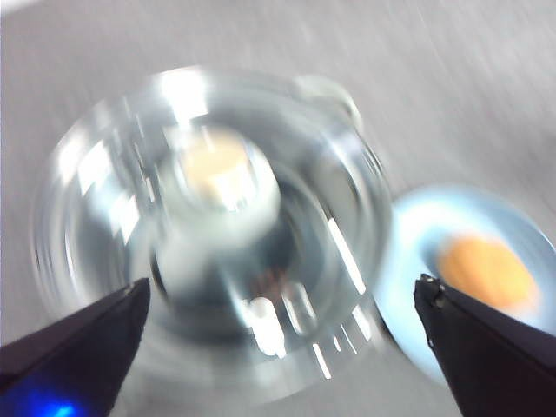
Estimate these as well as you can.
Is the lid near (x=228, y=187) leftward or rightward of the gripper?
left
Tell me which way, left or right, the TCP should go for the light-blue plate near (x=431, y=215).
right
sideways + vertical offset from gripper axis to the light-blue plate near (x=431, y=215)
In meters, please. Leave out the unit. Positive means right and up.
(0.159, -0.084)
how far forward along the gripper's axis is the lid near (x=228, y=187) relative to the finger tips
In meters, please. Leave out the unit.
0.104
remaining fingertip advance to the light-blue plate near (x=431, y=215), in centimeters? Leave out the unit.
28.4
